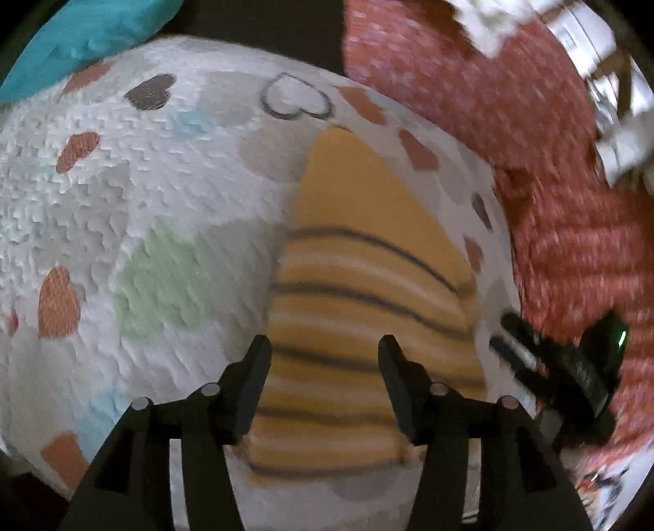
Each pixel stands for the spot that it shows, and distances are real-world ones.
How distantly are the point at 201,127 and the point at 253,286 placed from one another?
18.9 cm

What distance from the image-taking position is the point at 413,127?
38.9cm

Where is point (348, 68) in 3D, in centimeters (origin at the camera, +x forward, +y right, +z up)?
(36.3, 4.5, 39.6)

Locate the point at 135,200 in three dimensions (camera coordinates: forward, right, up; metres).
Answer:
(0.173, -0.170, 0.066)

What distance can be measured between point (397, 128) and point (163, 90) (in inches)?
14.32

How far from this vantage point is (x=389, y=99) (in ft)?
1.286

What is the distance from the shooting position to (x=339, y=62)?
35.1 centimetres

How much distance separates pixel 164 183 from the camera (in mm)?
188

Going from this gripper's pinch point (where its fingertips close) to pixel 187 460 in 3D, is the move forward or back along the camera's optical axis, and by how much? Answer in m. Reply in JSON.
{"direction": "back", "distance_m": 0.085}

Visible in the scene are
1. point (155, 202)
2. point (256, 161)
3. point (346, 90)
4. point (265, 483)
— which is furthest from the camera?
point (346, 90)

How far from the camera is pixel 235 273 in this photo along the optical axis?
0.193m

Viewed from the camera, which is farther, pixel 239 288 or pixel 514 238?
pixel 514 238

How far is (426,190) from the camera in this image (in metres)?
0.343

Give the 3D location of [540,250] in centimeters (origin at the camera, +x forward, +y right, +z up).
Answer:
(41.7, 49.2, 5.4)

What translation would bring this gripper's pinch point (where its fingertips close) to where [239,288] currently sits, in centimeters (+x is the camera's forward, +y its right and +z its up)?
(6.1, -6.7, 2.4)

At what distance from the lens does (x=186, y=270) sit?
0.178 m

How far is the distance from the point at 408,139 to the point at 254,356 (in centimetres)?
41.0

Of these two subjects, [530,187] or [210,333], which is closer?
[210,333]

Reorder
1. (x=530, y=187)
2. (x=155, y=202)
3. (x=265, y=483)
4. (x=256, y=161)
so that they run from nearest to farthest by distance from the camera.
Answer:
(x=265, y=483), (x=155, y=202), (x=256, y=161), (x=530, y=187)

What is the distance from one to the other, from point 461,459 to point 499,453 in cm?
1.6

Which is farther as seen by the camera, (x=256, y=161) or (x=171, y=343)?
(x=256, y=161)

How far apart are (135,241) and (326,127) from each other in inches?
10.31

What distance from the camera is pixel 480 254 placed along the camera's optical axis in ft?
1.226

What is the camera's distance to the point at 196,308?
0.568 feet

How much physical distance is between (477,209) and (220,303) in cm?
45.6

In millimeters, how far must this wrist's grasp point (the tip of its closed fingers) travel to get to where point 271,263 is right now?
100

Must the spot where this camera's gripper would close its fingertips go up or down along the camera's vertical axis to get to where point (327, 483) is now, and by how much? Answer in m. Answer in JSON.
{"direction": "down", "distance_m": 0.155}
